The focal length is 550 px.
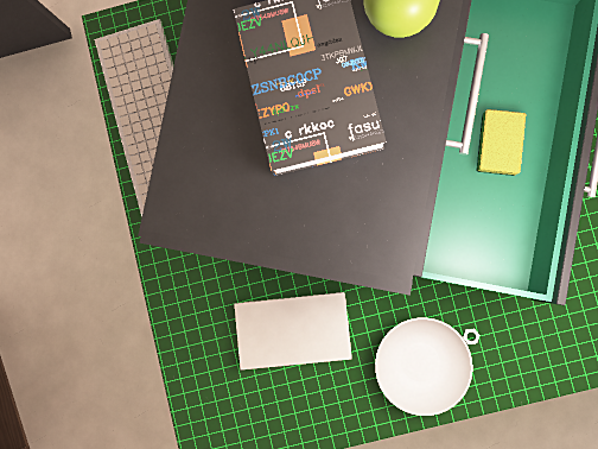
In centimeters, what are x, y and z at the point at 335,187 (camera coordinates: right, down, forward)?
(4.1, -4.2, 62.5)

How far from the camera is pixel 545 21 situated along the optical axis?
0.86 m

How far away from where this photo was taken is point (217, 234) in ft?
2.07

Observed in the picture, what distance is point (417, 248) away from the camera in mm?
611

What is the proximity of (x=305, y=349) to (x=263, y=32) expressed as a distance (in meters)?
0.55

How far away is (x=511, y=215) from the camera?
0.84 m

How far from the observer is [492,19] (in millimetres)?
867

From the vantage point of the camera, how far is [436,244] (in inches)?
33.32

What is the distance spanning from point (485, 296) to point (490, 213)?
0.640 feet

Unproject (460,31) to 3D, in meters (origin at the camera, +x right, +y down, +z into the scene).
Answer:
(0.189, -0.225, 0.643)

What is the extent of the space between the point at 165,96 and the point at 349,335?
1.804 ft

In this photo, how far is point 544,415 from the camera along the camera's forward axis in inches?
68.73

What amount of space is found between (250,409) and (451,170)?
0.54 meters

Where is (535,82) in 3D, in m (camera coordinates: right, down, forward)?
(0.369, -0.221, 0.853)

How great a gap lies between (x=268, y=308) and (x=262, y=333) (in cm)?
4.4

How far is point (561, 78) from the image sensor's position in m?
0.85

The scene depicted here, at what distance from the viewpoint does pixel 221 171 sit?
25.12 inches
